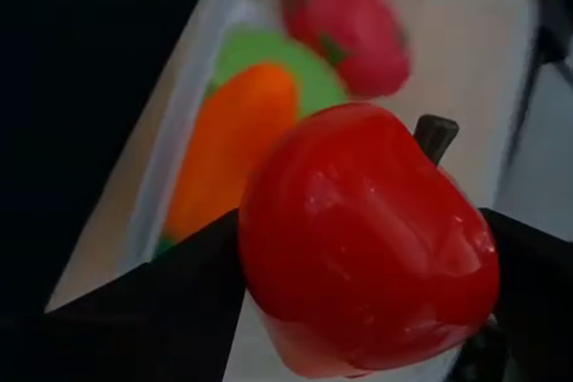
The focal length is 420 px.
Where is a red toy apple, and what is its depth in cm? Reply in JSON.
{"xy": [366, 242], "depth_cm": 7.8}
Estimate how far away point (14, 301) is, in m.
0.16
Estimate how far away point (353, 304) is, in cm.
8.0
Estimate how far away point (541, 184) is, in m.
1.65
